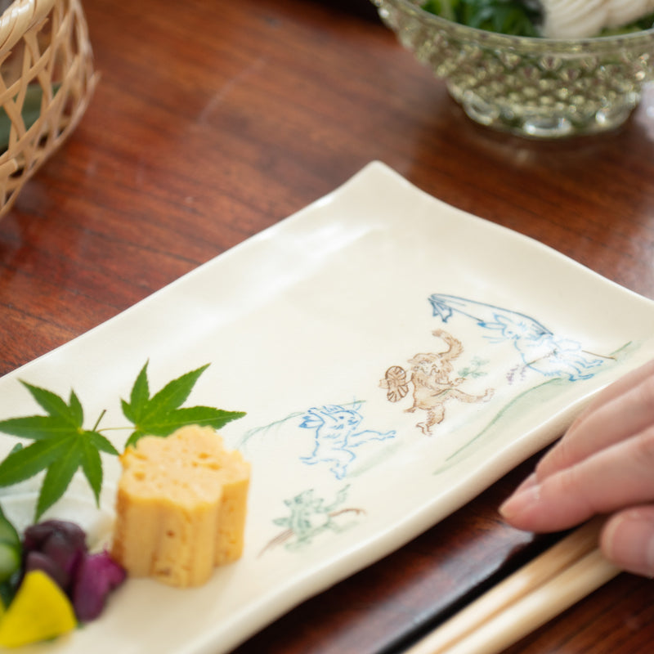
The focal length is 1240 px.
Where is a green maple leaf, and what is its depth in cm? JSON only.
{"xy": [168, 407], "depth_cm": 33.9}
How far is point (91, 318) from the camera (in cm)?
41.5
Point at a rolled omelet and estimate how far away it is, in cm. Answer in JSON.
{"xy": [180, 507], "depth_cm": 30.4}
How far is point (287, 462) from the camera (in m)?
0.358
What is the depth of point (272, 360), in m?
0.392
